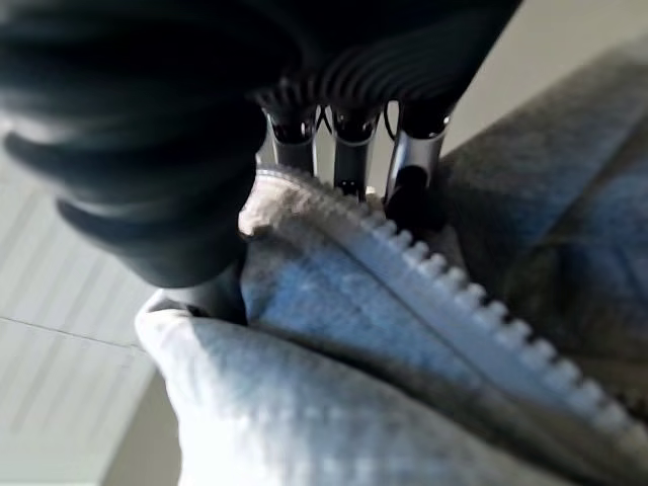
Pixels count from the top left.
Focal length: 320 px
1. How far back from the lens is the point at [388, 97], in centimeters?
Maybe 8.9 centimeters.
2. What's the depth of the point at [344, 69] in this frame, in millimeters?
I'd say 72 millimeters.
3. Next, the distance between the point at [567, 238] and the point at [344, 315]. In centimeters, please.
Just about 7.3 centimeters.
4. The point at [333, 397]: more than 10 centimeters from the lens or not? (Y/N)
N
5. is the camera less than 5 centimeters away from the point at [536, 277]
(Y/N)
N
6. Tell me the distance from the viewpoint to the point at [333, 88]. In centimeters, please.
8.1 centimeters.
